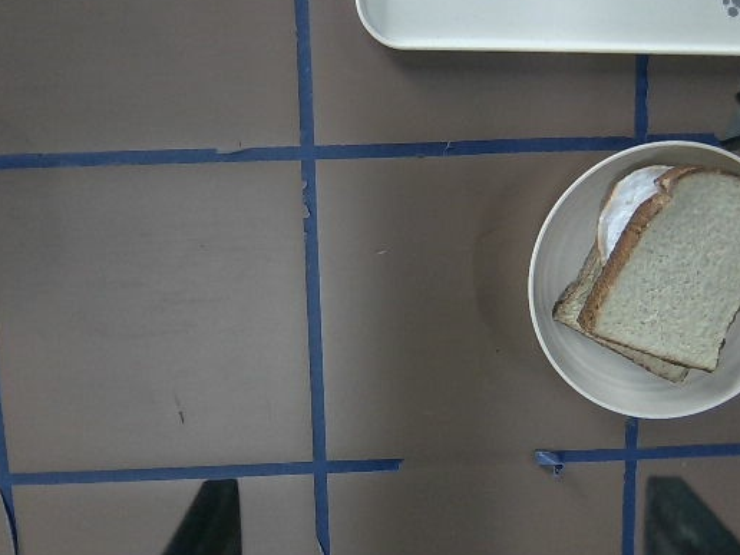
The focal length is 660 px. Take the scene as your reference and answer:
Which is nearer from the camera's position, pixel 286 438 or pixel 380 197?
pixel 380 197

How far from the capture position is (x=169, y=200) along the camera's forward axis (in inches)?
19.05

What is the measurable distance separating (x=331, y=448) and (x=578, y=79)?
330mm

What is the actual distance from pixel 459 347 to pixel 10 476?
0.36 metres

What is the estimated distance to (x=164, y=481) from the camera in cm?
52.1

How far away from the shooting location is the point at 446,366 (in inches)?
19.91

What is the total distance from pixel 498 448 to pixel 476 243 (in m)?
0.16

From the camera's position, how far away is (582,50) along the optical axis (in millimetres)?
456

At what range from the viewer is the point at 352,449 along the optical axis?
0.52m

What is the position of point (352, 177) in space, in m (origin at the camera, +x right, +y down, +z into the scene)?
(-0.013, -0.073, 0.481)

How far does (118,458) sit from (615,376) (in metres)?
0.38

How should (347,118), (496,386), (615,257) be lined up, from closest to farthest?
(615,257) < (347,118) < (496,386)

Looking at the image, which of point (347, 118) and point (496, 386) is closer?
point (347, 118)

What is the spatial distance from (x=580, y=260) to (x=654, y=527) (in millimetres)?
362

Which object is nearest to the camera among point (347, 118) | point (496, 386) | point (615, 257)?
point (615, 257)

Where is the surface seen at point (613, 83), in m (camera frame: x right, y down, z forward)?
(0.175, -0.139, 0.471)

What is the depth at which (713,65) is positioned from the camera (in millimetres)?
469

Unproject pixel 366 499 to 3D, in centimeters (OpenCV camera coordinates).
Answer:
(-0.3, 17.3, 52.4)

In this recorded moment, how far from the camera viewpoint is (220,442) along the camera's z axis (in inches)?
20.31

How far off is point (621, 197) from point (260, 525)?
368 mm

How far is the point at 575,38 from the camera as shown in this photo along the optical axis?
1.514 feet

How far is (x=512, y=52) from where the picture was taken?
0.47 metres

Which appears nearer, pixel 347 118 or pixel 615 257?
pixel 615 257
